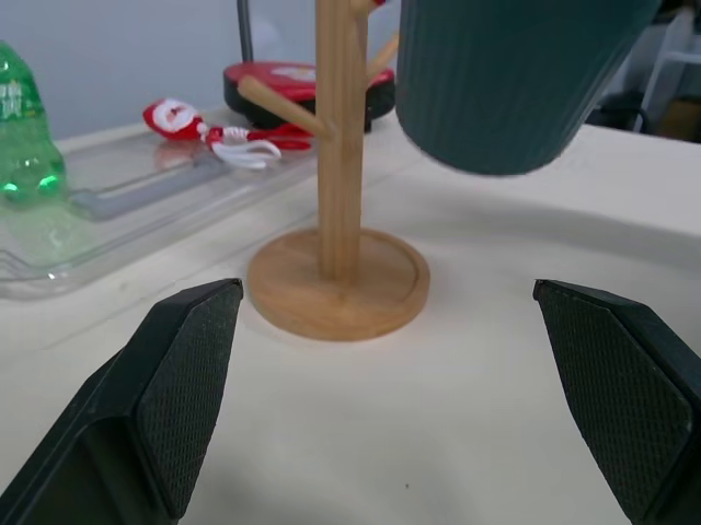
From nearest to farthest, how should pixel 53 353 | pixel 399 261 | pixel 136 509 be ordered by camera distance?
1. pixel 136 509
2. pixel 53 353
3. pixel 399 261

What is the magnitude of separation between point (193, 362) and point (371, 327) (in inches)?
7.70

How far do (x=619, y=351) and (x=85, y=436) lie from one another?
8.1 cm

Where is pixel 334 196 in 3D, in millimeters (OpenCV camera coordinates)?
(-10, -42, 271)

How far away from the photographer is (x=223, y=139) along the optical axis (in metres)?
0.512

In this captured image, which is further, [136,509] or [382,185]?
[382,185]

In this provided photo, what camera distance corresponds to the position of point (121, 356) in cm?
6.5

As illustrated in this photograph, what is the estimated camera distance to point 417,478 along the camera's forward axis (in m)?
0.182

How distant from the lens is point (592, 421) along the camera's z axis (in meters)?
0.079

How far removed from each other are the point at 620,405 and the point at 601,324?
14 millimetres

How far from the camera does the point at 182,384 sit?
2.71 inches

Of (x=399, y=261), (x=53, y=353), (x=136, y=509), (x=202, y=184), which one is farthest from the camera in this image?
(x=202, y=184)

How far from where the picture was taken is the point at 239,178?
44.2 centimetres

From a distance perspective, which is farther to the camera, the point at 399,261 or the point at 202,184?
the point at 202,184

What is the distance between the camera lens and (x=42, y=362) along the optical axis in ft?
0.784

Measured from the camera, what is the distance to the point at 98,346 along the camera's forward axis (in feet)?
0.824

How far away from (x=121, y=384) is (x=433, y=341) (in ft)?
0.722

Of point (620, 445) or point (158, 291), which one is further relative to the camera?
point (158, 291)

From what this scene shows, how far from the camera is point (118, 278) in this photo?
1.013ft

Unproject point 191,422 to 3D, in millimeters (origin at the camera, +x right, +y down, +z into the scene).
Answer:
(-26, 26, 71)

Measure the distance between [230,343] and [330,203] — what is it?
190mm

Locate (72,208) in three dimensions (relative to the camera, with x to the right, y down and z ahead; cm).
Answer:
(-25.7, -5.1, 39.8)
